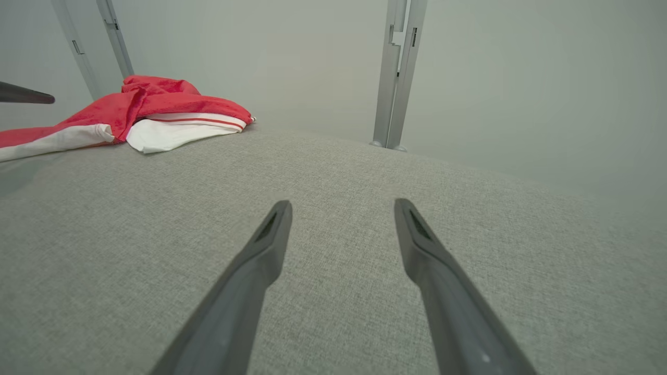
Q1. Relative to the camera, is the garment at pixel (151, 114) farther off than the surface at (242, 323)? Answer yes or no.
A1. yes

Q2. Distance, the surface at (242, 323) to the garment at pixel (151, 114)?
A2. 42.3 centimeters

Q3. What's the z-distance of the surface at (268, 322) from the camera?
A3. Depth: 14.4 centimeters.

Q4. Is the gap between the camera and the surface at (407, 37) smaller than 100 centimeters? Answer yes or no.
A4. yes

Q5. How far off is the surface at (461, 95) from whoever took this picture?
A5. That's 54.4 centimeters.

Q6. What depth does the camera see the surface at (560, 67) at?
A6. Looks like 45.1 centimeters.

